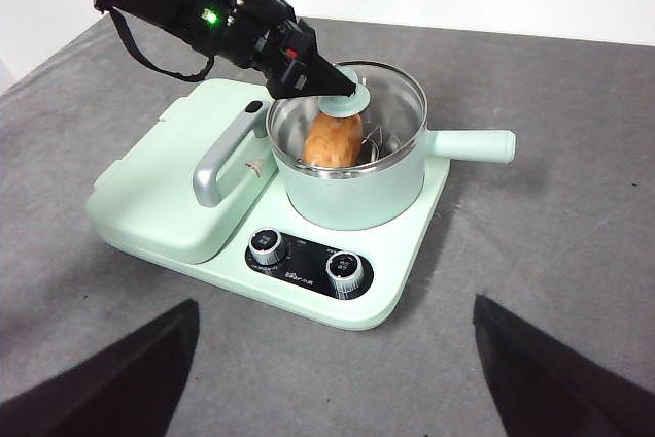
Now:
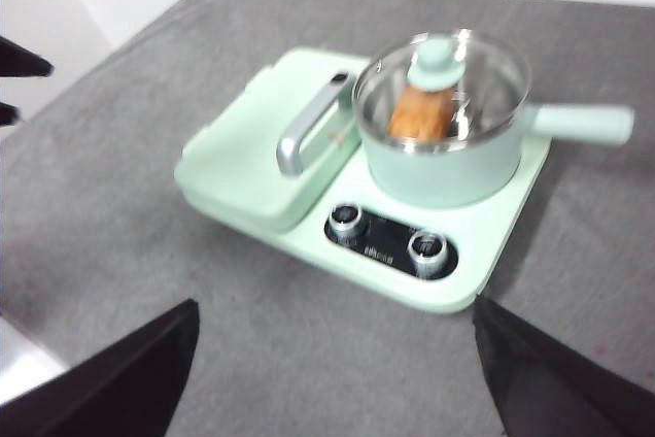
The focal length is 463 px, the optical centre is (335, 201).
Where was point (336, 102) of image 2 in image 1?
[252, 131]
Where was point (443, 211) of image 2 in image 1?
[358, 232]
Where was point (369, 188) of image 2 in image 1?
[287, 213]
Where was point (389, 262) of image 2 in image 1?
[310, 284]
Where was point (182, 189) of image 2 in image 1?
[95, 224]
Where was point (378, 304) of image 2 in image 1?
[302, 327]
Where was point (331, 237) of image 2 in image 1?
[252, 264]
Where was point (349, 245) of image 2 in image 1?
[270, 271]
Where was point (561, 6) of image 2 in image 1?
[457, 37]
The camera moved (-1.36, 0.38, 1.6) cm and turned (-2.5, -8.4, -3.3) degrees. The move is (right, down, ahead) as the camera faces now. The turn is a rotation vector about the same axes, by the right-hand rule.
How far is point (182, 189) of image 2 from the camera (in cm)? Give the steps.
Match in image 1: (95, 224)
Lens distortion: small
With the camera's turn undone = (95, 224) rotated by (2.5, 8.4, 3.3) degrees = (175, 192)
Shift in x = 175 - 182 = -7 px, too small to triangulate
Depth ~ 51.6 cm
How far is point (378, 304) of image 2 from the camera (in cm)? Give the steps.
Match in image 1: (302, 327)
Lens distortion: small
With the camera's turn undone = (302, 327) rotated by (2.5, 8.4, 3.3) degrees = (363, 305)
Shift in x = 363 - 378 = -15 px
Pixels from centre = 363 - 335 = 28 px
Depth = (focal length * move right - pixels from centre * move ahead) / shift = (463 * (-1.36) - 28 * 1.6) / (-15) = (-629.68 - 44.8) / (-15) = -674.48 / (-15) = 45.0 cm
